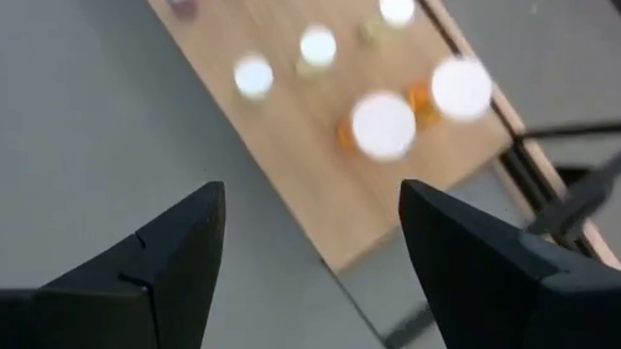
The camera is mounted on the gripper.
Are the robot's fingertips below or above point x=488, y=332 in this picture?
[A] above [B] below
A
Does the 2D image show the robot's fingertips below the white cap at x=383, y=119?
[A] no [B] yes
B
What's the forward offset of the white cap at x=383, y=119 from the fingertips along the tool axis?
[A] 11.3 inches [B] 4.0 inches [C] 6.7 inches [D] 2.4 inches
C
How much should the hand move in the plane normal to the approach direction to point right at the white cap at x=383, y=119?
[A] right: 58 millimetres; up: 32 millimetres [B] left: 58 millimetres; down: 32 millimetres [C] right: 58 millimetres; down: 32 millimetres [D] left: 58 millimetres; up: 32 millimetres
C
